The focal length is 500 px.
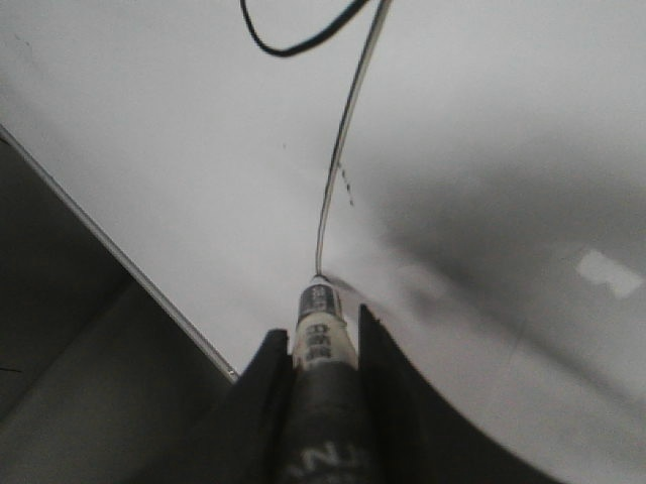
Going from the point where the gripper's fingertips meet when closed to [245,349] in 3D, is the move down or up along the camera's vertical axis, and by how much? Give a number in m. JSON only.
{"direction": "down", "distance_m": 0.044}

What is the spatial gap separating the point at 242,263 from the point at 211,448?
188 mm

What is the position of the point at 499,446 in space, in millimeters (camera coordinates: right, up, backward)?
(25, -30, -69)

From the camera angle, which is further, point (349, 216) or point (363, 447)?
point (349, 216)

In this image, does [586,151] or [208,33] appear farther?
[208,33]

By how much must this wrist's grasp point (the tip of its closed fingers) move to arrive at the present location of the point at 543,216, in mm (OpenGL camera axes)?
(51, 35, -5)

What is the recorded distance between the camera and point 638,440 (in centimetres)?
13.2

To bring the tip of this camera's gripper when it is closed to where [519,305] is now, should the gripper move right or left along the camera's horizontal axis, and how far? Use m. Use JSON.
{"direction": "right", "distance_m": 0.053}

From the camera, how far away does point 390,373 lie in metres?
0.088

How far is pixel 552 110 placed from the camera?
0.109m

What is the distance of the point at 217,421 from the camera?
0.075 m

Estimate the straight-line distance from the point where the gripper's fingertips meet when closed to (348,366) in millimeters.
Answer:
25

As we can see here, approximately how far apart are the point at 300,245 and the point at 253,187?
0.106 ft

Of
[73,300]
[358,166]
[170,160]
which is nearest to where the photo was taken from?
[358,166]

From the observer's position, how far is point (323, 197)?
0.597 feet

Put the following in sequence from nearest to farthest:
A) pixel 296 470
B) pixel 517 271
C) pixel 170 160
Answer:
pixel 296 470
pixel 517 271
pixel 170 160

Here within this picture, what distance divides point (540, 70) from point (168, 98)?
17.0 cm

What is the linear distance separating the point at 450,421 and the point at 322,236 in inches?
4.90

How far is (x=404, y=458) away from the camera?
6.6 cm

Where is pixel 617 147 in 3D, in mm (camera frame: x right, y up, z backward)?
(61, 17, -102)

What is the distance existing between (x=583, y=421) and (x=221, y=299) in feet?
0.691

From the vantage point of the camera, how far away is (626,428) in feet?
0.435

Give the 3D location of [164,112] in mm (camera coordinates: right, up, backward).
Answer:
(-74, 56, -238)

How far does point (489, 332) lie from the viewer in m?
0.153

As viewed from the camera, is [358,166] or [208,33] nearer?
[358,166]

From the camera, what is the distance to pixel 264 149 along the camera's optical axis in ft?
0.636

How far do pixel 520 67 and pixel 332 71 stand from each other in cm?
5.8
